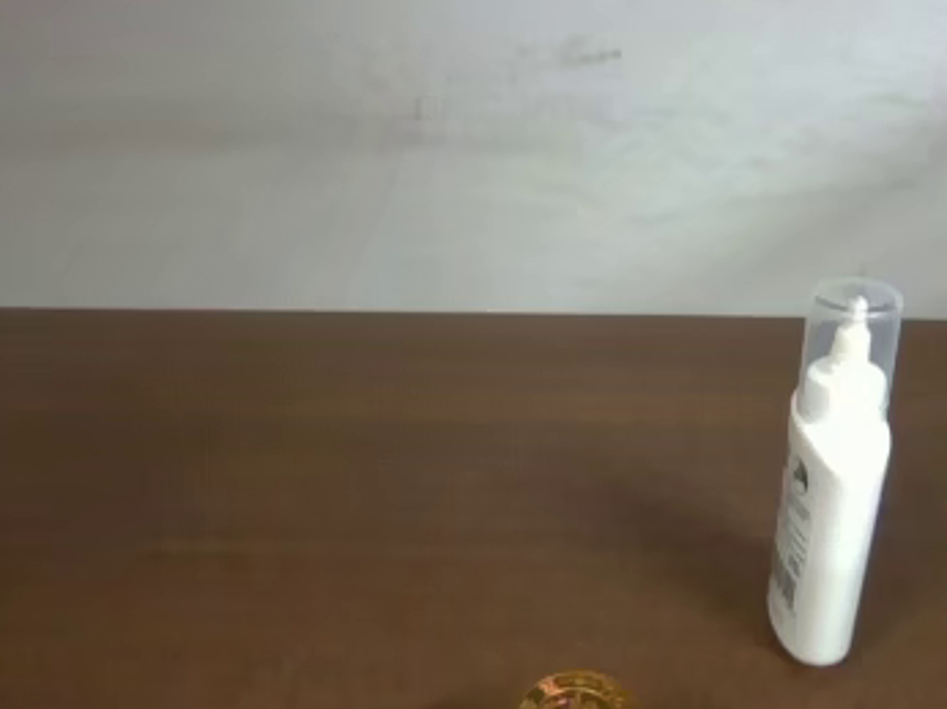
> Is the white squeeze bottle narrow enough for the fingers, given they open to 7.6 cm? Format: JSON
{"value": true}
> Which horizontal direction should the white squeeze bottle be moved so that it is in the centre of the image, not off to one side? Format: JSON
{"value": "left"}
